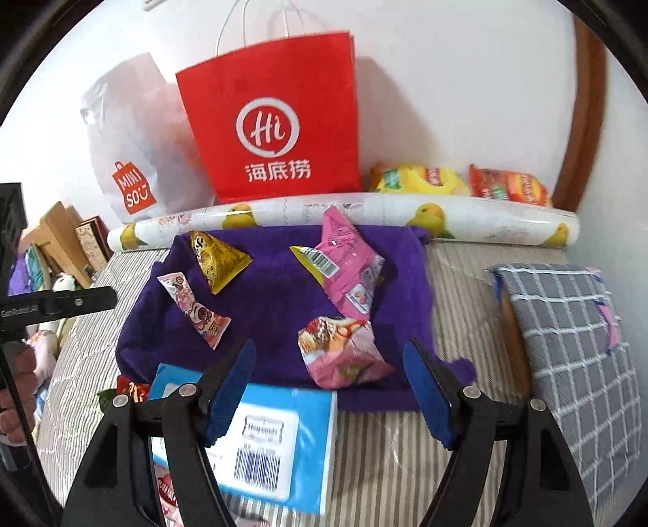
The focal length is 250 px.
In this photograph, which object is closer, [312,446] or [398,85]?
[312,446]

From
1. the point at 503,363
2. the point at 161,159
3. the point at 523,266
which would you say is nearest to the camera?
the point at 503,363

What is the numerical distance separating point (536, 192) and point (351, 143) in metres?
0.354

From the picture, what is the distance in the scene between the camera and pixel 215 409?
67 millimetres

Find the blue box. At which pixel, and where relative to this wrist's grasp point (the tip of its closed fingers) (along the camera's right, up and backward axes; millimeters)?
[280,438], offset (-32, -67, -3)

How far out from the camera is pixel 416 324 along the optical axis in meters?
0.216

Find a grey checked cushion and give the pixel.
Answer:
(567, 333)

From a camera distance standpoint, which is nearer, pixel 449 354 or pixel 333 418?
pixel 333 418

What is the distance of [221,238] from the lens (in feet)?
1.073

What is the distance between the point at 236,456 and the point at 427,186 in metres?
0.396

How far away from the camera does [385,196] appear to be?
0.297 meters

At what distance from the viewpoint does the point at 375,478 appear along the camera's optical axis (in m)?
0.152

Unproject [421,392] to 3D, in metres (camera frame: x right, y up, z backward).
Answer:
(0.037, -0.046, -0.086)

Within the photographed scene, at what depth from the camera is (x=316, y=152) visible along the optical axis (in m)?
0.292

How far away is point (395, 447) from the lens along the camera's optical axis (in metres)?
0.169

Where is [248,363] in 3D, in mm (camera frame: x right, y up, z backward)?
(-35, -39, -101)

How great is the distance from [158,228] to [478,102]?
57.7cm

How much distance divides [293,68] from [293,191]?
0.174m

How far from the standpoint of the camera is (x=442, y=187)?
345 mm
